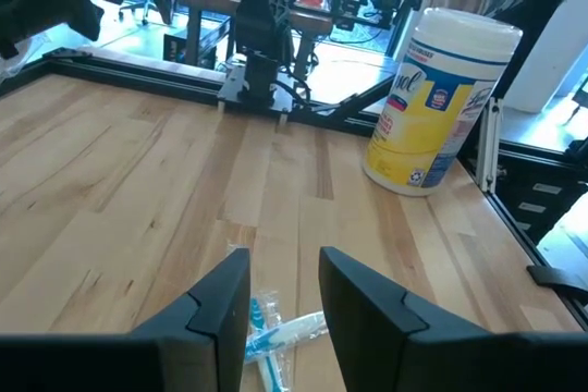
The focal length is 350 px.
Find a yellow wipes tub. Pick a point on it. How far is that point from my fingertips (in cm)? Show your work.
Where the fingertips would meet: pixel (288, 261), depth ~ 11.0 cm
Yellow wipes tub: pixel (463, 44), depth ~ 35.8 cm
Forward = object depth - fingertip depth = 35.8 - 11.0 = 24.8 cm
Right of the fingertips ~ 20.2 cm
Down from the fingertips ~ -17.8 cm
Total distance = sqrt(forward**2 + right**2 + down**2) = sqrt(24.8**2 + 20.2**2 + (-17.8)**2) = 36.6 cm
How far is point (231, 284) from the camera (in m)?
0.078
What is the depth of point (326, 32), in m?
1.645
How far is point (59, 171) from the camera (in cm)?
38.8
